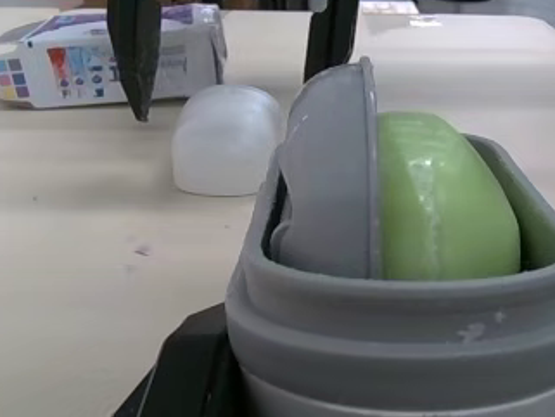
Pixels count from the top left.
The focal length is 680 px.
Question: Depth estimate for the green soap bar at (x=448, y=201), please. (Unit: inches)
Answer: 2.9

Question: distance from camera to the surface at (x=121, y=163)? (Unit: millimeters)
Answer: 287

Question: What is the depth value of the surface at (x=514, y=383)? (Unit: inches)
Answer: 2.5

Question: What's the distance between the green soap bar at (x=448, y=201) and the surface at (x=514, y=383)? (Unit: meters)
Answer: 0.021

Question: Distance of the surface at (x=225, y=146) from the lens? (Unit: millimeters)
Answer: 259

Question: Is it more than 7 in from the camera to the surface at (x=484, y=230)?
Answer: no

